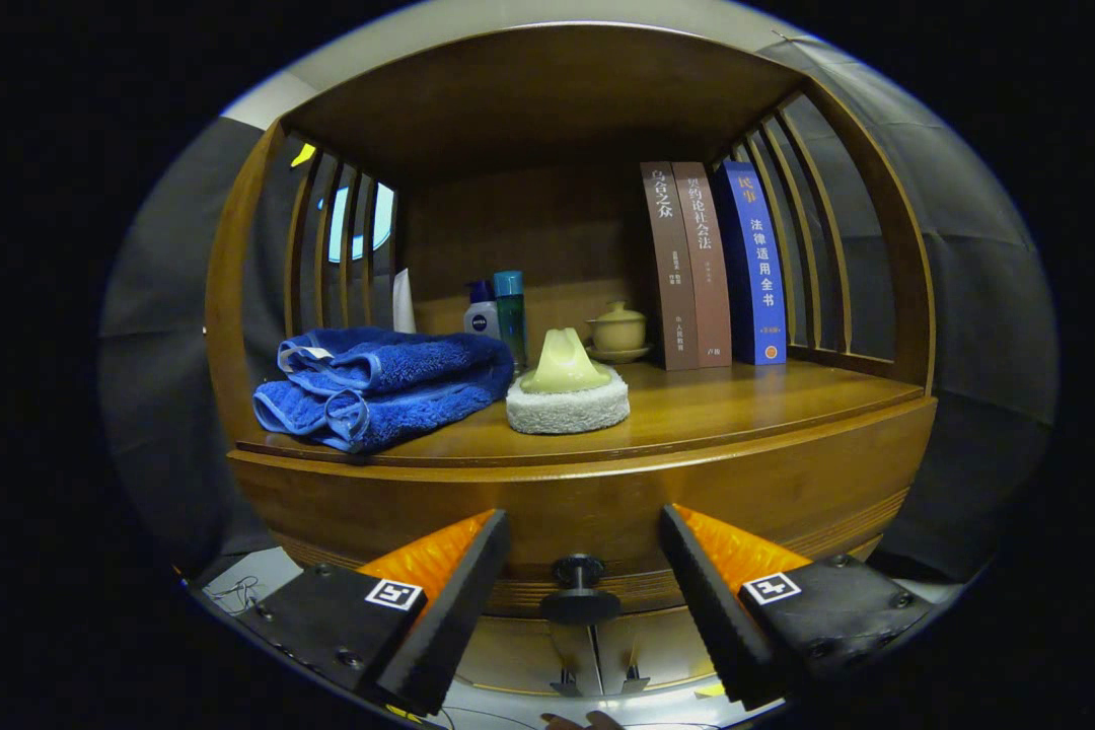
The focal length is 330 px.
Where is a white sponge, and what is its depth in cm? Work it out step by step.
Position in the image: (577, 412)
Opposite edges: (507, 410), (627, 395)
Span in pixels = sqrt((627 - 507)^2 + (410 - 395)^2) = 121 px
True span ≈ 6.7 cm
Distance from the camera = focal length * true span / span in pixels = 330 * 6.7 / 121 = 18.3 cm
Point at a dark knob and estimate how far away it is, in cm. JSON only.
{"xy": [581, 606], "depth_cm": 9.8}
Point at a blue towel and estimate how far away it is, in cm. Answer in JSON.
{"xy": [378, 383], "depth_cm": 16.5}
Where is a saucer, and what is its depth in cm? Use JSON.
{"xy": [622, 356], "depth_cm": 38.9}
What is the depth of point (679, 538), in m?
0.107
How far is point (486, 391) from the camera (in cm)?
24.8
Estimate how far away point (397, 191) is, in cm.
39.5
